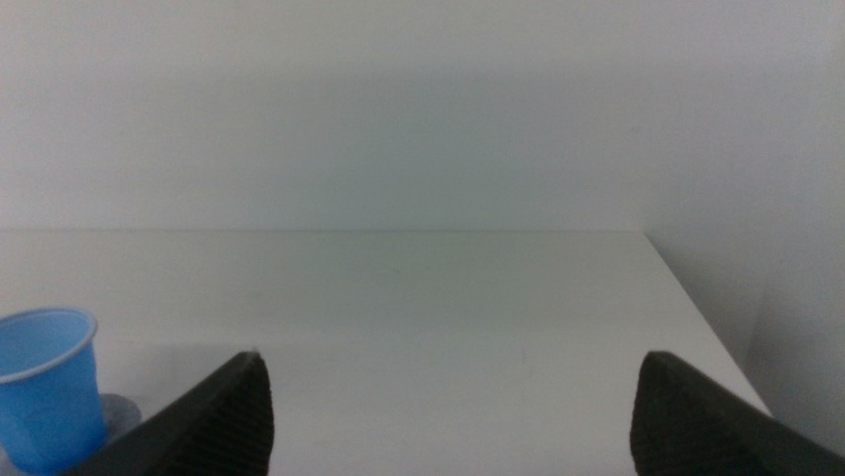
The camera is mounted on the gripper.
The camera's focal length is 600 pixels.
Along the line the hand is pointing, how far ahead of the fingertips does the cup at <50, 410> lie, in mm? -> Roughly 165 millimetres
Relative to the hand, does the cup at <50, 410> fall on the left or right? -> Left
